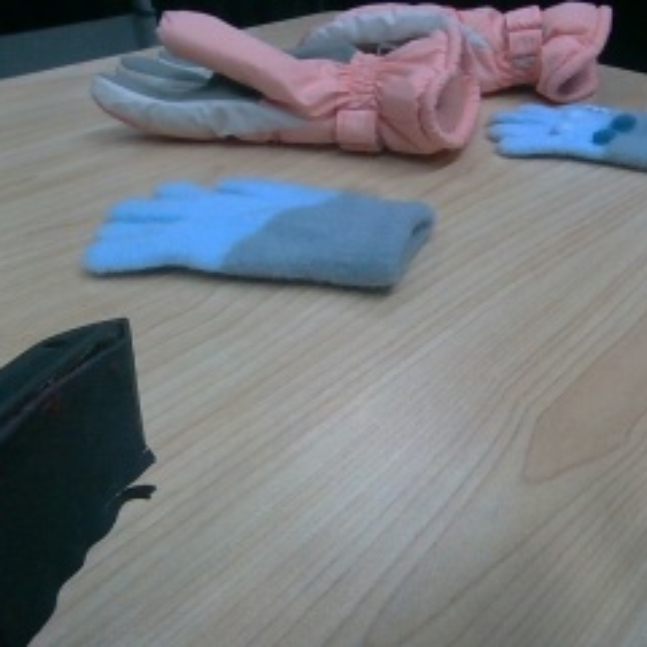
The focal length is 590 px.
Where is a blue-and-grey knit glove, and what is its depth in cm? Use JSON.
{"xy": [260, 233], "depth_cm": 23.0}
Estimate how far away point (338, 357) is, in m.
0.191
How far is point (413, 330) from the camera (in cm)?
20.1
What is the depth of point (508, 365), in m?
0.188
